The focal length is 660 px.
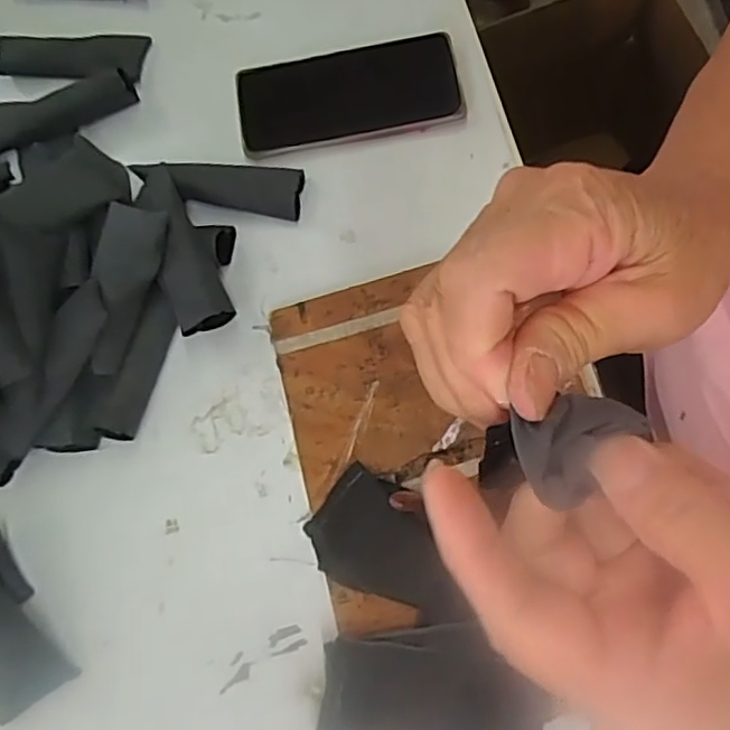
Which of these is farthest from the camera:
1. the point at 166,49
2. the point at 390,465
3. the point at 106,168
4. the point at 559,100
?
the point at 559,100

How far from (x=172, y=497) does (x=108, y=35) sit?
0.353 m

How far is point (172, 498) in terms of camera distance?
0.450 meters

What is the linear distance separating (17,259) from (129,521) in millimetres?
166

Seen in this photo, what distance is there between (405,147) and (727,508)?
38.8 cm

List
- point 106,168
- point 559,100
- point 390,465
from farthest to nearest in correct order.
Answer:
point 559,100 → point 106,168 → point 390,465

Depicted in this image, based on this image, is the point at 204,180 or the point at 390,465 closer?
the point at 390,465

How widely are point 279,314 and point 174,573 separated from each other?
165mm

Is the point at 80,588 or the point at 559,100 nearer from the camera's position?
the point at 80,588

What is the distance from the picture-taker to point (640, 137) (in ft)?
3.939

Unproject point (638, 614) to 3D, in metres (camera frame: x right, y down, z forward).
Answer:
(0.068, 0.061, 0.159)

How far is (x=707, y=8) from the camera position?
1313 mm

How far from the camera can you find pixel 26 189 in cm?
44.7

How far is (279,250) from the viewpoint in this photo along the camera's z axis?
1.563ft

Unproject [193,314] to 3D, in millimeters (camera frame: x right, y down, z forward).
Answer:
(-101, -35, 443)

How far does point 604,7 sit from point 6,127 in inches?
30.36

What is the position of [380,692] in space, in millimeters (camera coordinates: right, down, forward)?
(13, 172, 381)

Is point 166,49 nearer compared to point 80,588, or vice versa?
point 80,588

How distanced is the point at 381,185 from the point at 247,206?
0.303ft

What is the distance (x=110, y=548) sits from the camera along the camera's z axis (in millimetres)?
451

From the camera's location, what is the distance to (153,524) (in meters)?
0.449

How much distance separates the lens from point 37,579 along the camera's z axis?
0.454 meters

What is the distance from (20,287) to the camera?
16.59 inches
